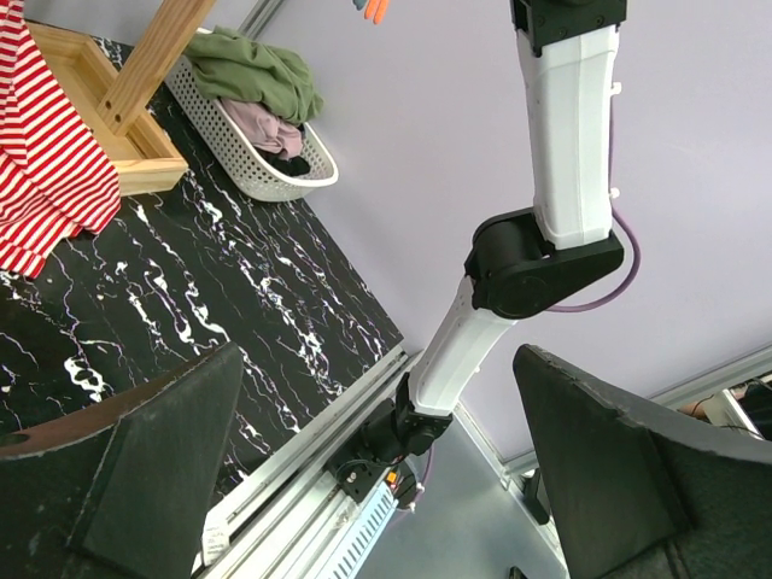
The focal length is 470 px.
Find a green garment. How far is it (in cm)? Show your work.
Position in the image: (234, 66)
Edge pixels: (246, 101), (263, 44)
Size in pixels = sqrt((263 - 246)**2 + (101 - 44)**2) = 59 px
Actual size ~ 9.3 cm
Depth = focal length * actual size / size in pixels = 470 * 9.3 / 59 = 74.1 cm
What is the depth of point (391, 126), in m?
0.891
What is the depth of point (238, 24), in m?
0.925
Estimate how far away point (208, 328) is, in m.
0.599
